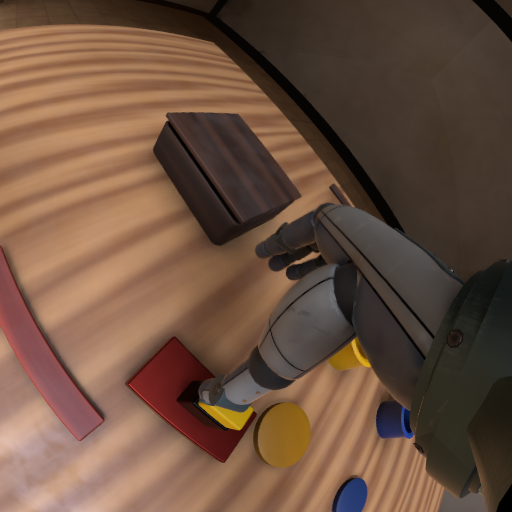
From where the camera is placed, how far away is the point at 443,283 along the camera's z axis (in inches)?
2.22

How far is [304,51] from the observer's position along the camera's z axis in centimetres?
319.3

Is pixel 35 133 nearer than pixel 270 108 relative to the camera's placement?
Yes

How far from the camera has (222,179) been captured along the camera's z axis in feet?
0.85

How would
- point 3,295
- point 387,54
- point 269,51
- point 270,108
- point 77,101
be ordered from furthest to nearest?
1. point 269,51
2. point 387,54
3. point 270,108
4. point 77,101
5. point 3,295

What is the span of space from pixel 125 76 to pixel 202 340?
0.43 metres

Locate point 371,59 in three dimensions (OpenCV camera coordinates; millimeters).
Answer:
(1648, -2804, 2716)

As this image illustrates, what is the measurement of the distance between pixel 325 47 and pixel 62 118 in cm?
428.7

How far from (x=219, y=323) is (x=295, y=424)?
142mm

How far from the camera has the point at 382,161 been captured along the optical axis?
3.32 m

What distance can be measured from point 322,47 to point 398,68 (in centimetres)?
121.4

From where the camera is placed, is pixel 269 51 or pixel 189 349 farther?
pixel 269 51

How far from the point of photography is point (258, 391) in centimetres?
10.2

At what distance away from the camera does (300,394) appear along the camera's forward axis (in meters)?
0.28

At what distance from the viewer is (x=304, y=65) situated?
3.31m

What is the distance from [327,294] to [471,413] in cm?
5.6

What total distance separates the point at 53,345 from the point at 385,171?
4.02m

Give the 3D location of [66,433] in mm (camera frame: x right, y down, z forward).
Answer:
(-145, 135, 128)

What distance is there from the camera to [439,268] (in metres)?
0.06

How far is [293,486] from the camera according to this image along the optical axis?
0.21m

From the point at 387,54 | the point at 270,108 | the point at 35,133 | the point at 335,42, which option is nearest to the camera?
the point at 35,133

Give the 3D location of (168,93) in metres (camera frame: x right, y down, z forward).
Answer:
(-0.152, -0.282, 0.373)

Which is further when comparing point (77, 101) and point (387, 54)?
point (387, 54)
